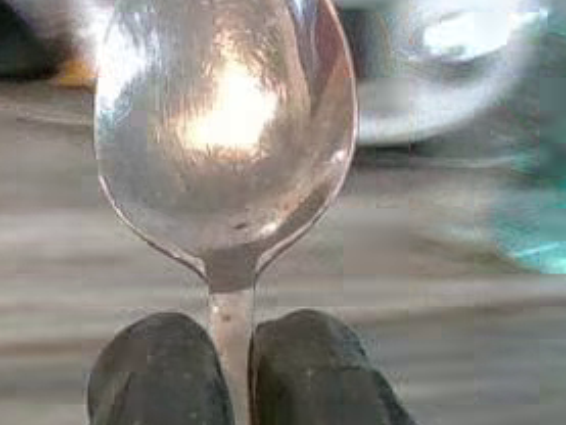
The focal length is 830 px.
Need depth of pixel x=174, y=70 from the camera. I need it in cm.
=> ~12.1 centimeters
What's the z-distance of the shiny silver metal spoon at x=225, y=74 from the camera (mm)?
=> ~120 millimeters
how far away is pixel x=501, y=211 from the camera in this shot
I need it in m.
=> ~0.415 meters
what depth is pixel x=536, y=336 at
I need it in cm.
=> ~32.6 centimeters
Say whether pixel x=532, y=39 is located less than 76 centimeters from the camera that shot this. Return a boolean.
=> True
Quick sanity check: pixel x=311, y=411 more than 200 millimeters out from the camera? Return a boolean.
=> False
